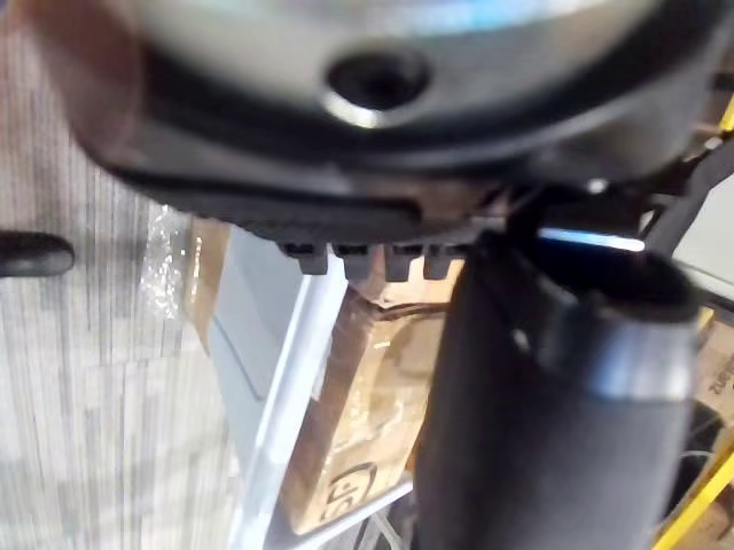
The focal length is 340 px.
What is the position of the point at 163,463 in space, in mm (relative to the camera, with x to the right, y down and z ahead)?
(-646, 501, 1003)

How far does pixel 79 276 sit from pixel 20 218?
129 mm

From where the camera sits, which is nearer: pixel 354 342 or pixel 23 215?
pixel 354 342

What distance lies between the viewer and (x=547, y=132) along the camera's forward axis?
0.042 m

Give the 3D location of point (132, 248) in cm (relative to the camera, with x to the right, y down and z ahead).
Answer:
(-47.2, -8.4, 64.3)

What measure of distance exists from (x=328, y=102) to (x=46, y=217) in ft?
2.422

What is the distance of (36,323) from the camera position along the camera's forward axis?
2.006 ft

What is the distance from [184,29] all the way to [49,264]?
0.727 m

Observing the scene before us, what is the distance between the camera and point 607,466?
0.144 feet

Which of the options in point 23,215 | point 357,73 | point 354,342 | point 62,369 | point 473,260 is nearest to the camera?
point 357,73

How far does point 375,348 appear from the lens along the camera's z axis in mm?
280

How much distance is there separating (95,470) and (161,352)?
0.382 metres

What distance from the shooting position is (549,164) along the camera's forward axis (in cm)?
4.6

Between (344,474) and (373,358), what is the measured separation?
0.463 ft

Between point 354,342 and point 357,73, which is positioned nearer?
point 357,73

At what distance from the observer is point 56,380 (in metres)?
0.686

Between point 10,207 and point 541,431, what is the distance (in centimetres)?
76.4

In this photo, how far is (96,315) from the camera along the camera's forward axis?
0.669 metres

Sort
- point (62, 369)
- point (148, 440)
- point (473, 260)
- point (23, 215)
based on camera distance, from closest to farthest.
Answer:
point (473, 260)
point (23, 215)
point (62, 369)
point (148, 440)

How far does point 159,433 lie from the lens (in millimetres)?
927

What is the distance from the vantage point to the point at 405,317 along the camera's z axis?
0.282m

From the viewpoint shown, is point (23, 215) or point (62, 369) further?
point (62, 369)

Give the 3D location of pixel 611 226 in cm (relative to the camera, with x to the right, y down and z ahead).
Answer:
(3.4, -1.0, 5.2)
